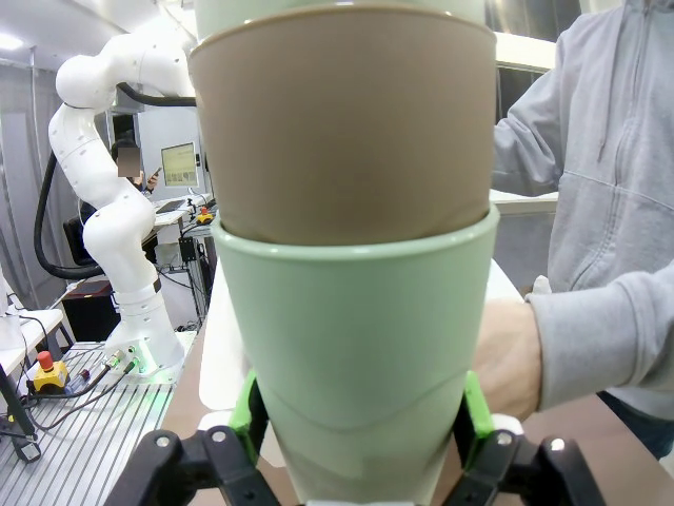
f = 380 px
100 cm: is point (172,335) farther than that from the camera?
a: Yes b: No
b

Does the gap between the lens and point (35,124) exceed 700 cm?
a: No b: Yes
a

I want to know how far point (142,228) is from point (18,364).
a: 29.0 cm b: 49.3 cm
b

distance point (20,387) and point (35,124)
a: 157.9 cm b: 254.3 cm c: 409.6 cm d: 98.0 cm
c

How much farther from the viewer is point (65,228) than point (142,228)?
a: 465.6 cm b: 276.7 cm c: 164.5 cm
c

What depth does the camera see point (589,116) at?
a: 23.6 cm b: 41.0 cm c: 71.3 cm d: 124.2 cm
b

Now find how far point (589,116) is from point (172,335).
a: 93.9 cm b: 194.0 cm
a

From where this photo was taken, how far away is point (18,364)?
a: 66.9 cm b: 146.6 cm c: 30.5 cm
a

